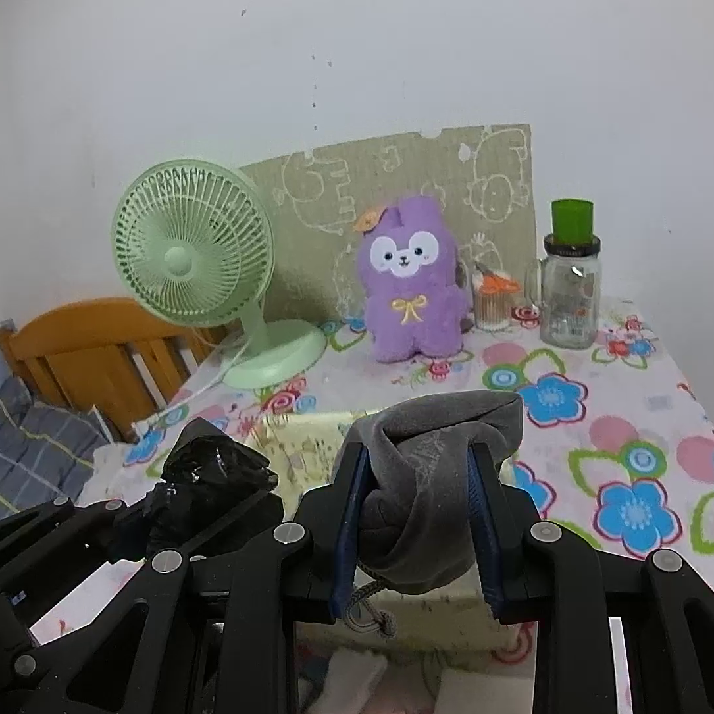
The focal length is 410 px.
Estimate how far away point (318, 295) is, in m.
0.658
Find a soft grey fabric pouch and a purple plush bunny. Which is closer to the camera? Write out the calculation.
Soft grey fabric pouch: pixel (429, 475), depth ≈ 10.8 cm
Purple plush bunny: pixel (409, 281), depth ≈ 50.6 cm
Depths: 10.8 < 50.6
Answer: soft grey fabric pouch
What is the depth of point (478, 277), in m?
0.560
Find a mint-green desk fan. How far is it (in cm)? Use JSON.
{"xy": [195, 251], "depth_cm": 38.7}
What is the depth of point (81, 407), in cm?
84.9
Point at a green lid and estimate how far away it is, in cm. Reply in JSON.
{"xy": [572, 221], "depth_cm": 42.7}
